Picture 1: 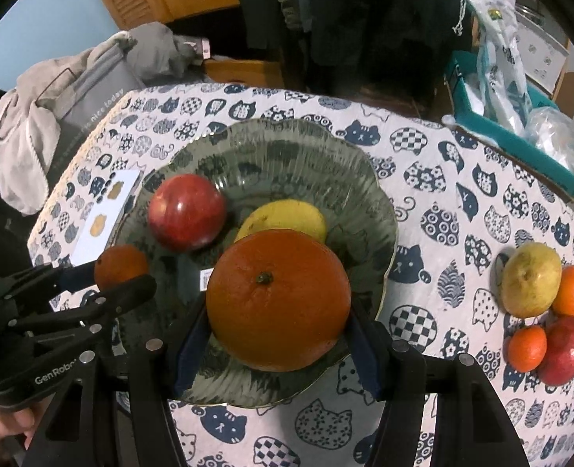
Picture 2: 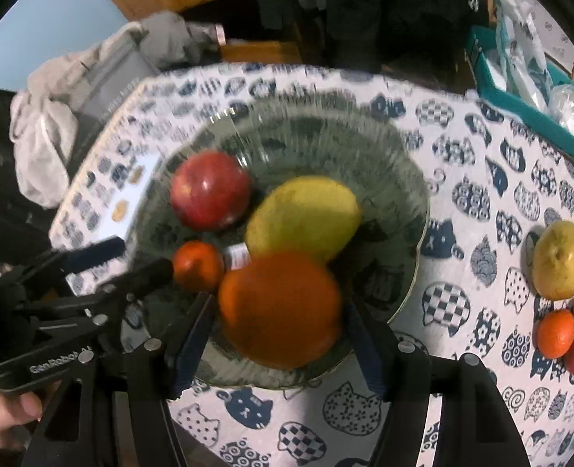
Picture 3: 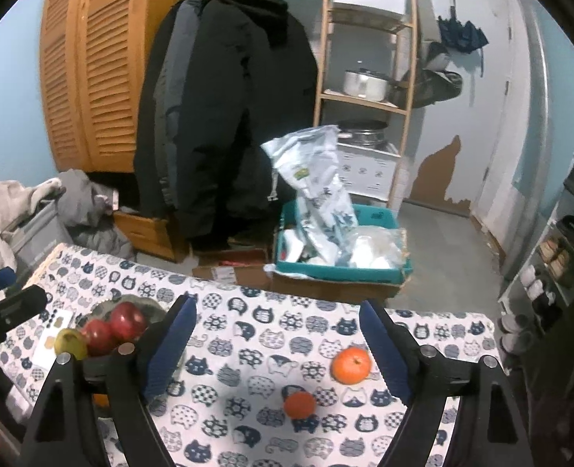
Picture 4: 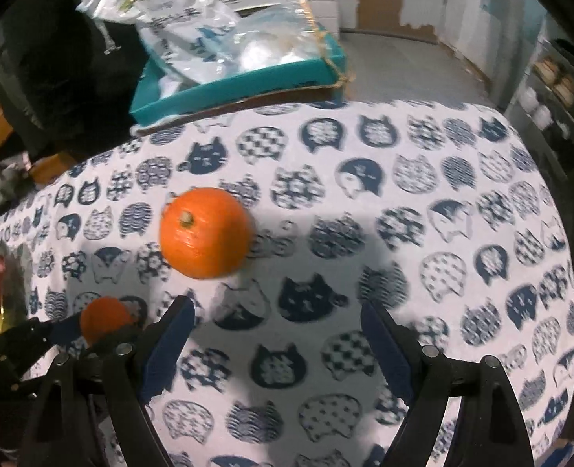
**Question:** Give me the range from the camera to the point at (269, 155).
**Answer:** 197mm.

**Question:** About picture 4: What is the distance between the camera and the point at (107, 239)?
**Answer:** Roughly 188mm from the viewpoint.

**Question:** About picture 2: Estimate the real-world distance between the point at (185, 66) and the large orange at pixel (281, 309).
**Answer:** The distance is about 808mm.

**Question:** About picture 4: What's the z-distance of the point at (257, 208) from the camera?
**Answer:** It's about 189mm away.

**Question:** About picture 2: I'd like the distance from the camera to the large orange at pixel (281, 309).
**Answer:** It's roughly 91mm from the lens.

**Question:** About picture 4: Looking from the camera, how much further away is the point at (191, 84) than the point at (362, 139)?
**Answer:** That's about 148mm.

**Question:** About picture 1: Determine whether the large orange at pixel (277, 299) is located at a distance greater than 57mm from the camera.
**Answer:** yes

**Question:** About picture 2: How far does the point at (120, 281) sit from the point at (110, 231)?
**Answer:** The distance is about 217mm.

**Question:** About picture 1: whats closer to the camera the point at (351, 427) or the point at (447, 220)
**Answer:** The point at (351, 427) is the nearer one.

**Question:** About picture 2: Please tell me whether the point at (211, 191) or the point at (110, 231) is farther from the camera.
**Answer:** It's the point at (110, 231).

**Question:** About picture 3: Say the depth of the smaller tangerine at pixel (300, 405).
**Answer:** It's about 271mm away.

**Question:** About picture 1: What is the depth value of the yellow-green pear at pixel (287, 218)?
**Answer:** Looks like 156mm.

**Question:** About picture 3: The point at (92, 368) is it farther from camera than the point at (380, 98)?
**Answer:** no

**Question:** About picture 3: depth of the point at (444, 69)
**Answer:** Approximately 547mm.

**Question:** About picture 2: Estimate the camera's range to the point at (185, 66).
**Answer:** Maybe 583mm.

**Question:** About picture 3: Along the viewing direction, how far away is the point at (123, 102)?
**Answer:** Roughly 573mm from the viewpoint.

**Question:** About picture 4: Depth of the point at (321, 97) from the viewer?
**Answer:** Its depth is about 346mm.

